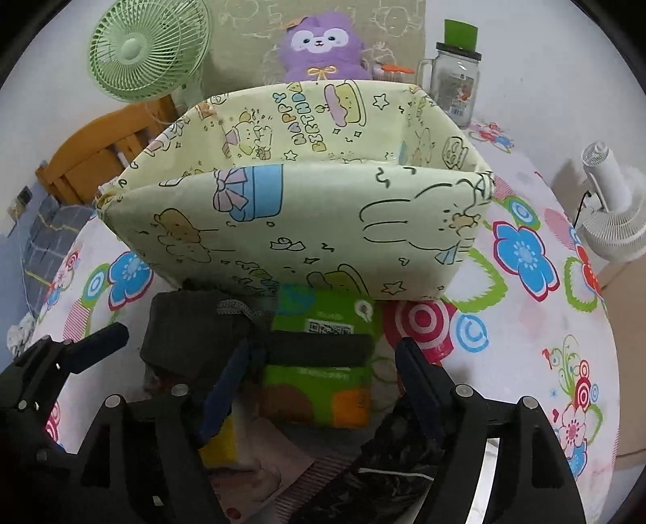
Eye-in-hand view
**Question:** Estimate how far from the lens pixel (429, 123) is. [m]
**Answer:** Its depth is about 0.125 m.

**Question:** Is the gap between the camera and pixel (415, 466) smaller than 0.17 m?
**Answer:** yep

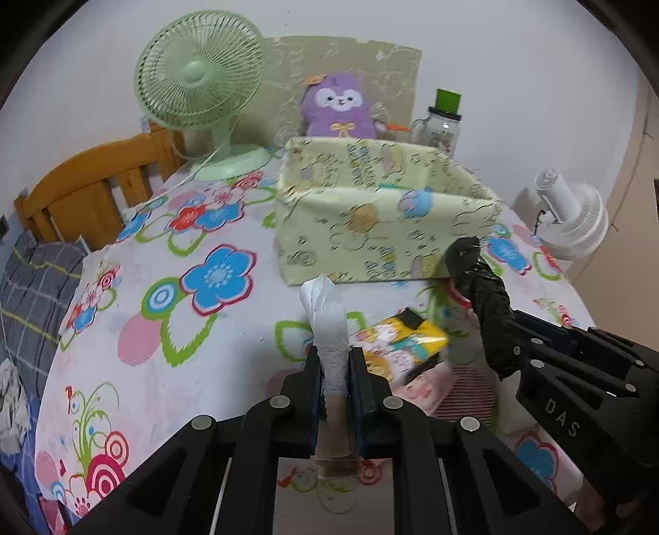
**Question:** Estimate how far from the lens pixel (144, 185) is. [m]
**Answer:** Its depth is about 0.515 m.

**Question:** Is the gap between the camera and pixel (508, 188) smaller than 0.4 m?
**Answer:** nope

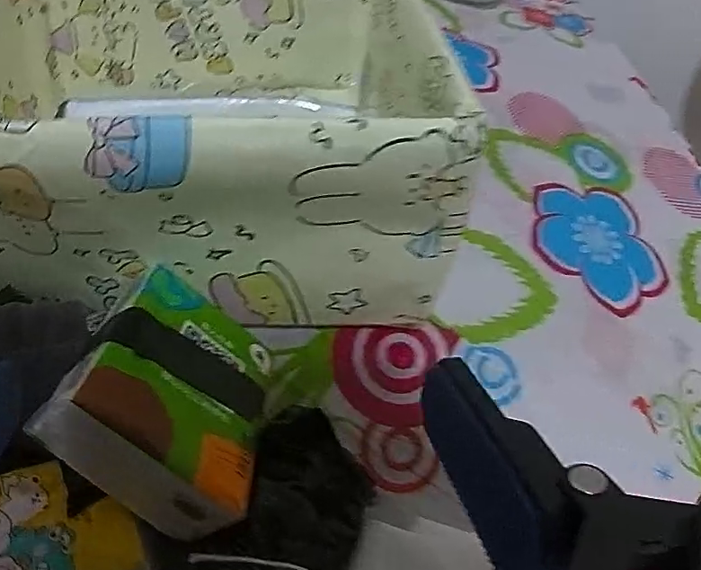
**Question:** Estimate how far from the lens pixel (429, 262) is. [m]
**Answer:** Its depth is about 0.185 m.

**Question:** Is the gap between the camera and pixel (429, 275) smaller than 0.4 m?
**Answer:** yep

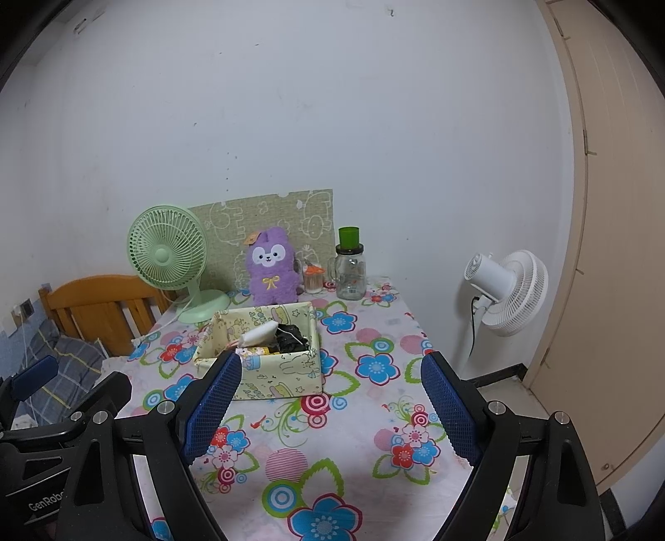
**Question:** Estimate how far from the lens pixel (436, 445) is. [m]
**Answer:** Its depth is about 0.285 m.

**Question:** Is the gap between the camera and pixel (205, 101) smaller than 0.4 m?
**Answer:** nope

